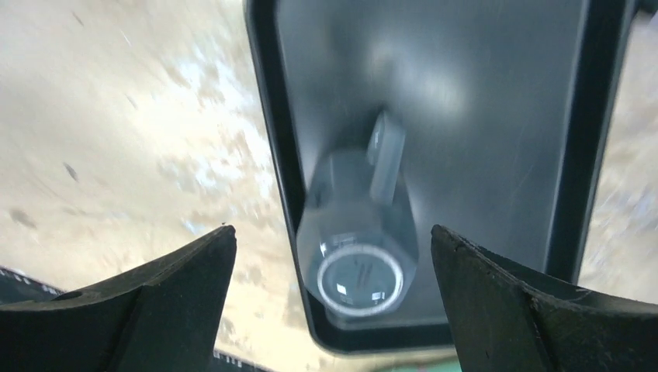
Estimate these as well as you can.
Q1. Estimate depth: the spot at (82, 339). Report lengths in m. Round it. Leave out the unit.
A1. 0.06

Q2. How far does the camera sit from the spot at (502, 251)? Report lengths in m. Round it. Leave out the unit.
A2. 0.30

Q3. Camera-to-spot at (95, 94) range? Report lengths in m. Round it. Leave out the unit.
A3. 0.26

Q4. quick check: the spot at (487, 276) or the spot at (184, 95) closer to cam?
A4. spot at (487, 276)

